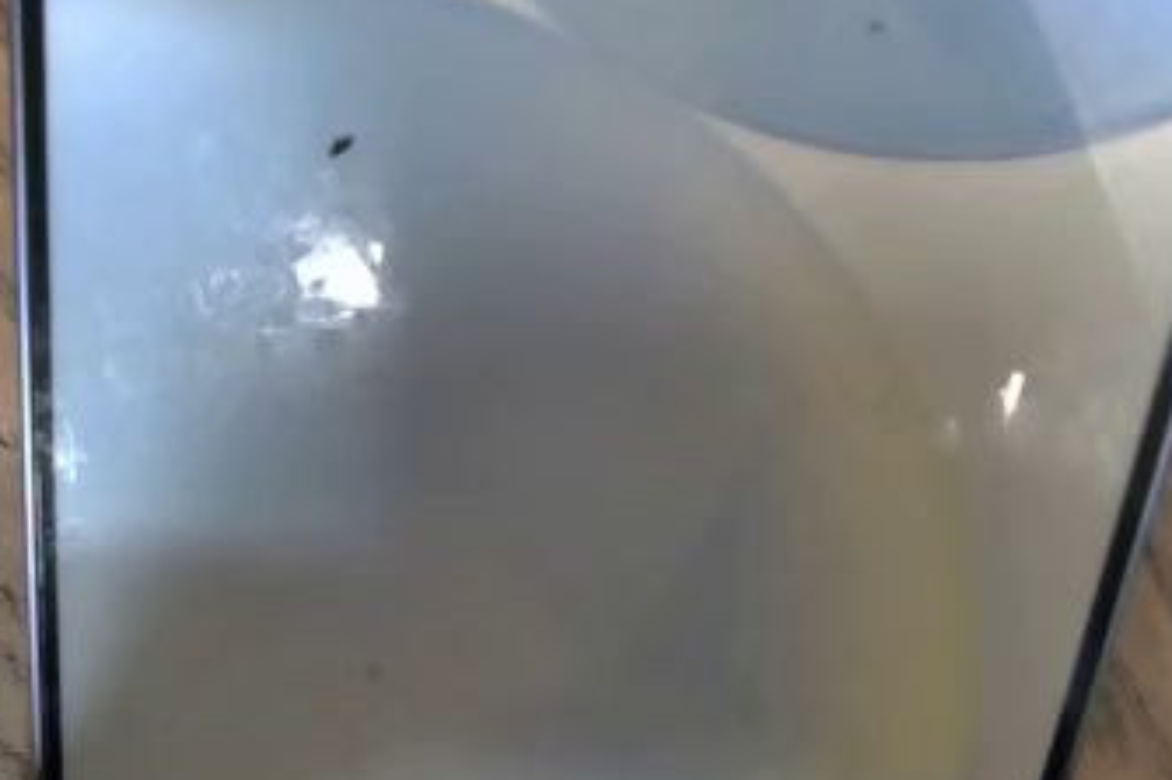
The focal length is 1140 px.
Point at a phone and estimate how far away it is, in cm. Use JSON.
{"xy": [624, 239], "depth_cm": 7.5}
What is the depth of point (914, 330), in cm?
7.8
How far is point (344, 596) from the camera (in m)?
0.08
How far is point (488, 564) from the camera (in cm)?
8.2
